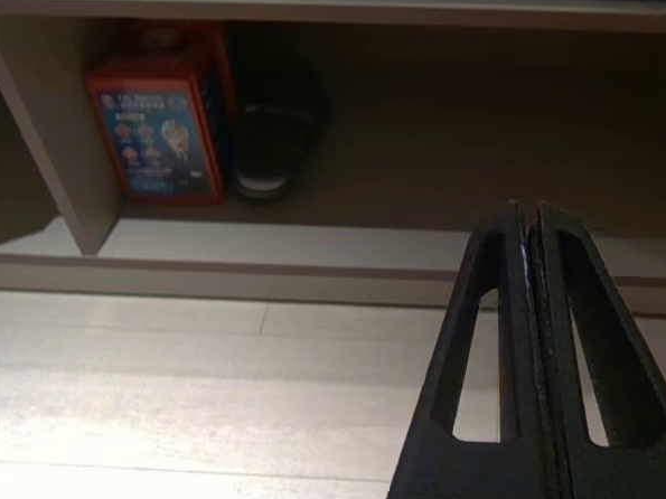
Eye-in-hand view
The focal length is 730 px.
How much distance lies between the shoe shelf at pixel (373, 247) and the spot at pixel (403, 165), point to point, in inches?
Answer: about 6.7 in
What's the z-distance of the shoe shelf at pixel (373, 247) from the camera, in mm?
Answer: about 946 mm
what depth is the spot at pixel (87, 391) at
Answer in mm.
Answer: about 932 mm
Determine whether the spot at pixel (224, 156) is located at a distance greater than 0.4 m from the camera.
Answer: yes
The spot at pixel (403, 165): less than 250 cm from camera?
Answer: yes
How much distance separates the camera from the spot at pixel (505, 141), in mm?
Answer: about 1073 mm
